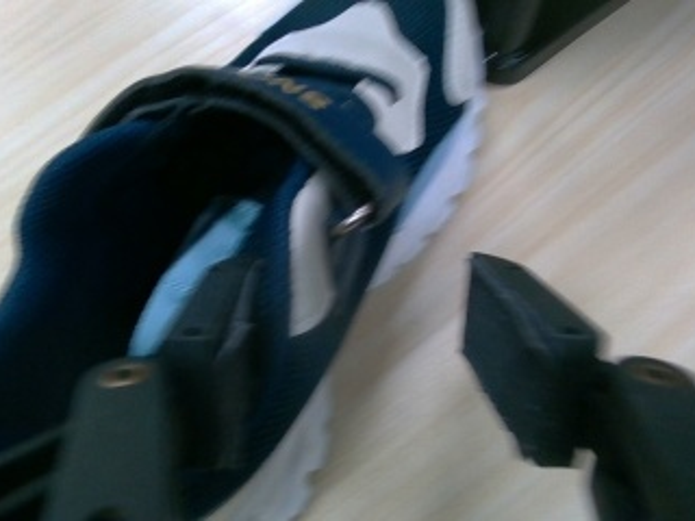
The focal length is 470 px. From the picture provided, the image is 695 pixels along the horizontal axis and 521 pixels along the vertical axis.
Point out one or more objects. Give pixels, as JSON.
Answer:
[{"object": "sneaker", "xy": [183, 172]}]

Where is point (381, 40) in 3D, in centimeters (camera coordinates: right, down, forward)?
(1.0, -6.8, 14.7)

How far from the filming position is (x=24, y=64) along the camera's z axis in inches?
8.51

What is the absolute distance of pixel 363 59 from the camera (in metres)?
0.140

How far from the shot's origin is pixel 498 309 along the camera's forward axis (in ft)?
0.293

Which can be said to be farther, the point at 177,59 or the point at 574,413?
the point at 177,59

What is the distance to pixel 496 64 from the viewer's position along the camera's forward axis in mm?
184

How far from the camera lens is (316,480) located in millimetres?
157

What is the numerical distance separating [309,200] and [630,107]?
0.154 metres

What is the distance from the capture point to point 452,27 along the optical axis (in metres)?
0.154

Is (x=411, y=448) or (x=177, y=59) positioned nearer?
(x=411, y=448)

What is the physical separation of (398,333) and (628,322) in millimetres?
77

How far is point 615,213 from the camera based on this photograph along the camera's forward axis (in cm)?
17.5

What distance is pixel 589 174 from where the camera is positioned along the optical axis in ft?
0.591

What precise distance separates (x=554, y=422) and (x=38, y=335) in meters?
0.103

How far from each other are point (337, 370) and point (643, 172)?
0.437 ft

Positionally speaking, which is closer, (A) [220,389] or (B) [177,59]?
(A) [220,389]

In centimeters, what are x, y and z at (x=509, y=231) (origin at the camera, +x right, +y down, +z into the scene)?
(5.9, -1.1, 17.6)
